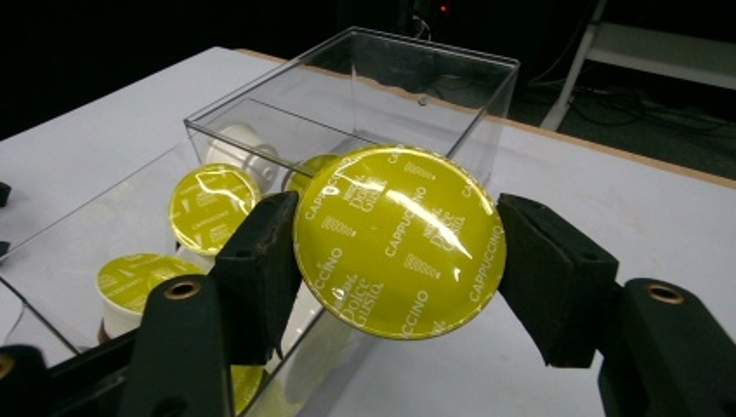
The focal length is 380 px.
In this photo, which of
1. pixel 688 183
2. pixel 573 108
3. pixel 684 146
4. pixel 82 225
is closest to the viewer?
pixel 82 225

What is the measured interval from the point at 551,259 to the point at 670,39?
1.959 metres

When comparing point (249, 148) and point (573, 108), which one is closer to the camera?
point (249, 148)

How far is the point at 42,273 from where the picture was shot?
0.186 m

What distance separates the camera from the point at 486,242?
0.288 ft

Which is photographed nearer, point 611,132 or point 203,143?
point 203,143

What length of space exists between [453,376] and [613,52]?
1621 mm

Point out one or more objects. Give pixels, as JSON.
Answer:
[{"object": "box", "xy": [311, 115]}]

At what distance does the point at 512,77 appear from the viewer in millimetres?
275

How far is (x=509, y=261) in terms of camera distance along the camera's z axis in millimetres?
90

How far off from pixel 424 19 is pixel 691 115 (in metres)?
1.178

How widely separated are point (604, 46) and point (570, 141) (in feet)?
4.498

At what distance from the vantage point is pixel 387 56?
0.336 meters

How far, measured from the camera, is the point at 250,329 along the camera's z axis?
0.071 metres

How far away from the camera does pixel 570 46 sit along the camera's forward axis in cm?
158.8

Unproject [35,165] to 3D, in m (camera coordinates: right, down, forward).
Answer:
(-0.337, -0.043, 0.380)

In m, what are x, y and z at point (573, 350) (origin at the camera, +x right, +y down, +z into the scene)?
(0.040, 0.028, 0.073)

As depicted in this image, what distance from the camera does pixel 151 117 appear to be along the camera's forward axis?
17.55 inches
